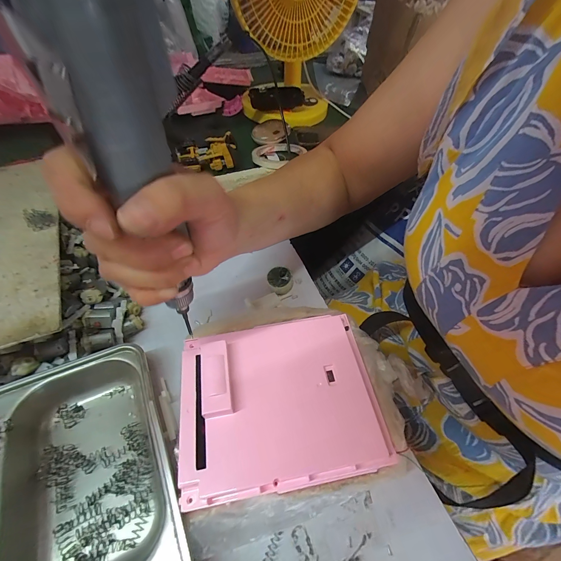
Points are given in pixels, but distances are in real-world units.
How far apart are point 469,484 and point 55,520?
376mm

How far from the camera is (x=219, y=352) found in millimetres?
235

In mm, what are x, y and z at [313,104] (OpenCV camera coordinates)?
(76, -399, 641)

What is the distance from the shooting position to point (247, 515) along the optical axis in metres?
0.204

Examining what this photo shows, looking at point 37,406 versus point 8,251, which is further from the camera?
point 8,251

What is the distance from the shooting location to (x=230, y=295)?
0.346 meters

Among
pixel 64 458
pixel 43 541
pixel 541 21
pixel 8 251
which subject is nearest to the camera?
pixel 541 21

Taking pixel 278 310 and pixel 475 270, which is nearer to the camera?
pixel 475 270

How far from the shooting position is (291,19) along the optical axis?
1.628 feet

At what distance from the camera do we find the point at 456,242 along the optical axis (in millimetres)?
206

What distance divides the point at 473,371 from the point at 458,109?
0.647 ft

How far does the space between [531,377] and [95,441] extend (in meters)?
0.336

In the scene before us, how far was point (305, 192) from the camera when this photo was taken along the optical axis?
0.288 meters

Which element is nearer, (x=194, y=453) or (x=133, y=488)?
(x=194, y=453)

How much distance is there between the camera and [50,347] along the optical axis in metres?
0.266

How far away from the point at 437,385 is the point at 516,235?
178mm

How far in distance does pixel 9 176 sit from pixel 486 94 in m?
0.513

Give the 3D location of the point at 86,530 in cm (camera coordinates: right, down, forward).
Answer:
(-14.3, 18.5, 21.0)

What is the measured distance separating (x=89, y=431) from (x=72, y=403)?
3.3cm

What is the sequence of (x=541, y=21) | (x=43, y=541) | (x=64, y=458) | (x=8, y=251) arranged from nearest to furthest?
(x=541, y=21) < (x=43, y=541) < (x=64, y=458) < (x=8, y=251)

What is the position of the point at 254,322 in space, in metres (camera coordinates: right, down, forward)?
(-0.026, 0.042, 0.283)

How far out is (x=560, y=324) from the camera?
15.8 centimetres

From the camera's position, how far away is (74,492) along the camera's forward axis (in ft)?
0.733
